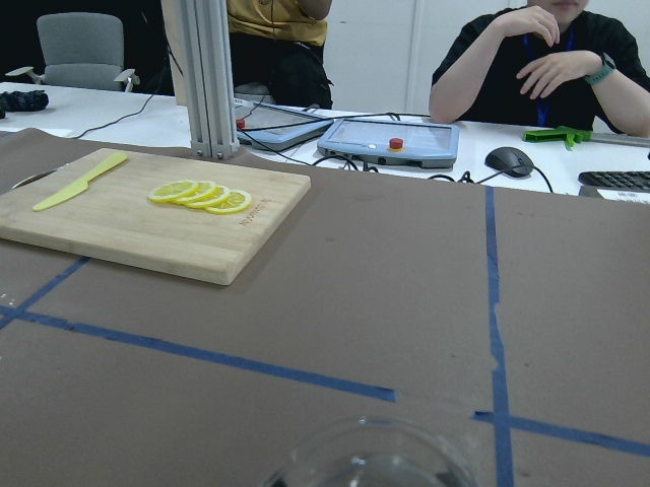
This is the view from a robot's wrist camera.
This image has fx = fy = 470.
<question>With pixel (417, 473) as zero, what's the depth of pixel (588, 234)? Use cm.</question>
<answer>26.3 cm</answer>
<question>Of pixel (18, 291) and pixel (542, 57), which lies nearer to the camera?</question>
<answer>pixel (18, 291)</answer>
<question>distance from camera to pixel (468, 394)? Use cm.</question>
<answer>33.2 cm</answer>
